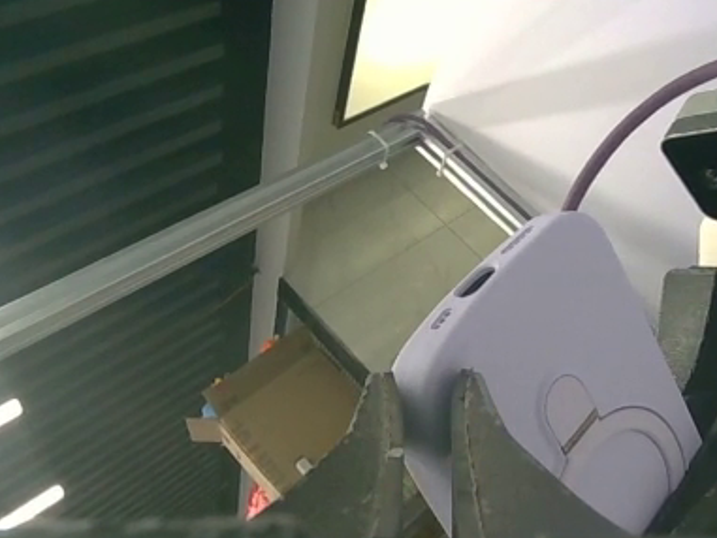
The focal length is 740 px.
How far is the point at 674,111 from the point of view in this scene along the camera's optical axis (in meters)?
0.630

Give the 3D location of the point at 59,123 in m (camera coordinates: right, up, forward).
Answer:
(-0.797, 0.390, 2.085)

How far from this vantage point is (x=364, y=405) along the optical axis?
0.119 m

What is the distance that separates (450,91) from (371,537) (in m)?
0.827

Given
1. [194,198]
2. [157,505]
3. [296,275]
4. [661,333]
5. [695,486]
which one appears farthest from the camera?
[157,505]

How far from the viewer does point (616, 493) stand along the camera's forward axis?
0.176 m

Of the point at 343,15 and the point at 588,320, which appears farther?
the point at 343,15

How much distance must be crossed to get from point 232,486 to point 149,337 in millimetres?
1463

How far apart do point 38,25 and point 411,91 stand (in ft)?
5.338

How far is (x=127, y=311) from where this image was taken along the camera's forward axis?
2850 mm

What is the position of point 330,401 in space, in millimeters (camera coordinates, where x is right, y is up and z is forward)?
(-103, -510, 2832)

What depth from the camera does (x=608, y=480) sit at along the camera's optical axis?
0.572 ft

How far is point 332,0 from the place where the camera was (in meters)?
2.083

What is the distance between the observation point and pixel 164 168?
247.6 centimetres

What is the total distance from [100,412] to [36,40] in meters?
1.781

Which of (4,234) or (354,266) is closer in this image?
(4,234)

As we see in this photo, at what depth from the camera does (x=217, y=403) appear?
9.227 ft

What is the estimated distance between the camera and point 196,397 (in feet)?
12.033

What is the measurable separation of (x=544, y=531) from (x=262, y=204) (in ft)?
2.378

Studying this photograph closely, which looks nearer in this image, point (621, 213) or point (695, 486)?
point (695, 486)

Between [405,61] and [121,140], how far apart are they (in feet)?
3.704

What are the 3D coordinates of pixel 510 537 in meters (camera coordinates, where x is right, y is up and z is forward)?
(0.014, -0.025, 0.067)

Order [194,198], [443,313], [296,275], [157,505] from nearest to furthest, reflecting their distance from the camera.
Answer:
1. [443,313]
2. [194,198]
3. [296,275]
4. [157,505]
